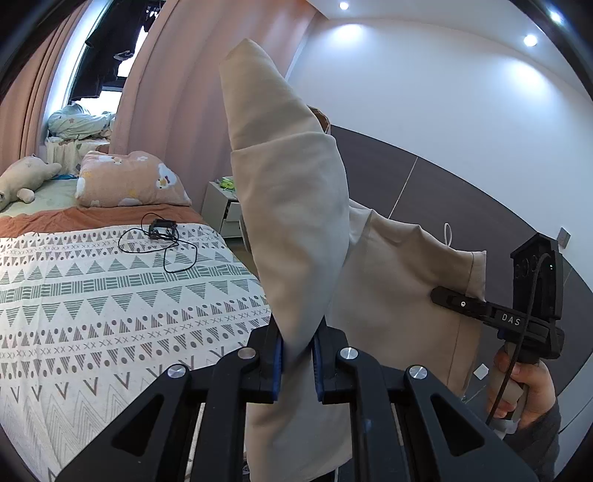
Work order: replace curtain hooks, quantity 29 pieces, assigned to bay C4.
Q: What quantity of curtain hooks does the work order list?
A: 29 pieces
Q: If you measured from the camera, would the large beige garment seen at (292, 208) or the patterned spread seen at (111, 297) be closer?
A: the large beige garment
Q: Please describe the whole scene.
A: A gripper's dark jaws are at a piece of beige fabric held up in the foreground, and a person on the right holds another black device near the cloth. Behind it are a bed with a patterned cover, a plush toy and a pillow, along with pink curtains and a wall that is dark below and white above.
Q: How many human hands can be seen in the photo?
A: One hand is visible.
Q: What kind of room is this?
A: It looks like a bedroom.
